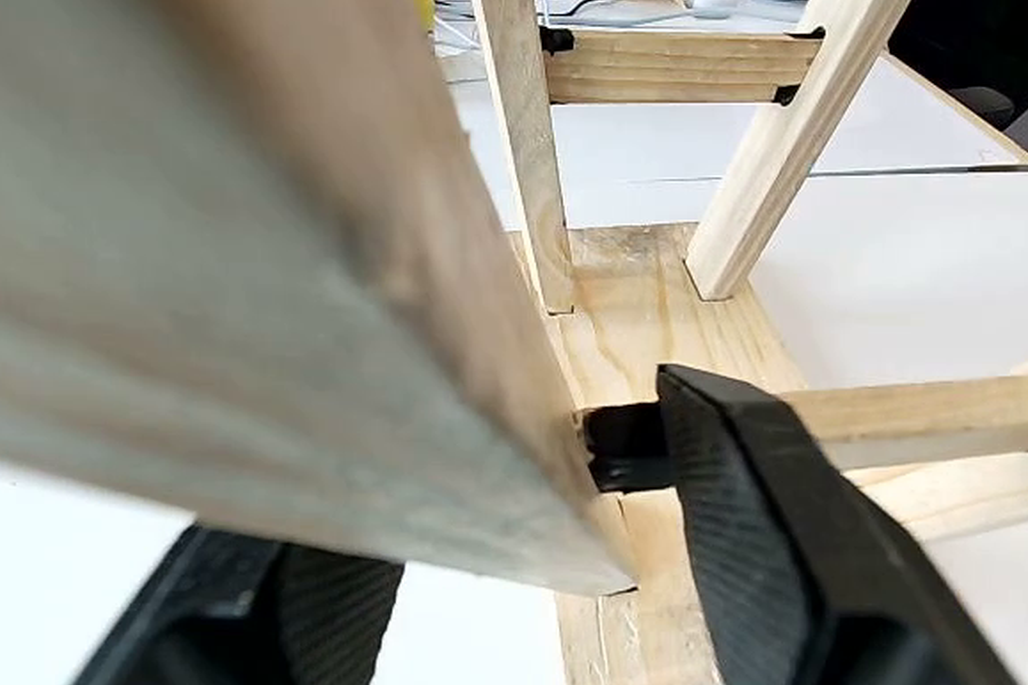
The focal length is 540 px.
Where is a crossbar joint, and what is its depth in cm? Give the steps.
Position in the image: (620, 448)
Opposite edges: (620, 406), (632, 492)
Span in the image = √((632 − 620)² + (492 − 406)²) = 87 px
Physical span ≈ 1.8 cm
Depth = focal length × physical span / span in the image = 540 × 1.8 / 87 = 11.2 cm
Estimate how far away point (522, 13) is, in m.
0.184
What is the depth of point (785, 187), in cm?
24.8
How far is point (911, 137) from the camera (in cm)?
48.1
